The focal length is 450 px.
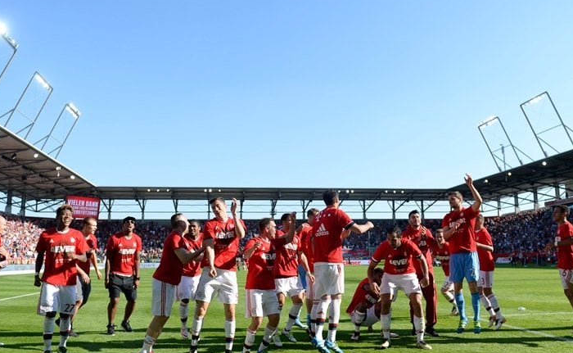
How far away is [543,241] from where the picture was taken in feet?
156

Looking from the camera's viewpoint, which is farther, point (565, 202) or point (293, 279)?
point (565, 202)

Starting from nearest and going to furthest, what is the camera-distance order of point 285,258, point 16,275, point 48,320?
point 48,320
point 285,258
point 16,275

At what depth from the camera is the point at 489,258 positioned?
9771 mm

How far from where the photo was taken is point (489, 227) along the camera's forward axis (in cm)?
5826

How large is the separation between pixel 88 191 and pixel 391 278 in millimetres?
54185

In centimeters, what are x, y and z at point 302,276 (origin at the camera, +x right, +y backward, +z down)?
(38, -1054, 235)

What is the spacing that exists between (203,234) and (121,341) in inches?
126

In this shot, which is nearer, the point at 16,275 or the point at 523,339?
the point at 523,339

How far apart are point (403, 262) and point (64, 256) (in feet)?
18.5

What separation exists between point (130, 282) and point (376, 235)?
183 feet

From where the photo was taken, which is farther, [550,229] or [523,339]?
[550,229]

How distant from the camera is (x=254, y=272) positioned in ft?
23.6

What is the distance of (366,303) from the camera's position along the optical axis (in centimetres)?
886

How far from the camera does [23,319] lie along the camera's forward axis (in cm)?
1131

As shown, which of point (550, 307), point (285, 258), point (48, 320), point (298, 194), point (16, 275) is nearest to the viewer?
point (48, 320)

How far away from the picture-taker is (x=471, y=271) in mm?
9050

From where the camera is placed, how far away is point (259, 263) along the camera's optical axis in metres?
7.27

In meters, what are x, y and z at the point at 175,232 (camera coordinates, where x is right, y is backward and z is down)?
(-1.77, -7.18, 0.89)

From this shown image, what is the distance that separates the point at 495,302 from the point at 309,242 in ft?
13.5

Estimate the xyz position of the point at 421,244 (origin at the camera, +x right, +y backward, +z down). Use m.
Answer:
(2.86, -9.53, 1.44)

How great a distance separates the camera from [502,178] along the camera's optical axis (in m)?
48.8

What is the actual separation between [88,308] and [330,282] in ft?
30.3
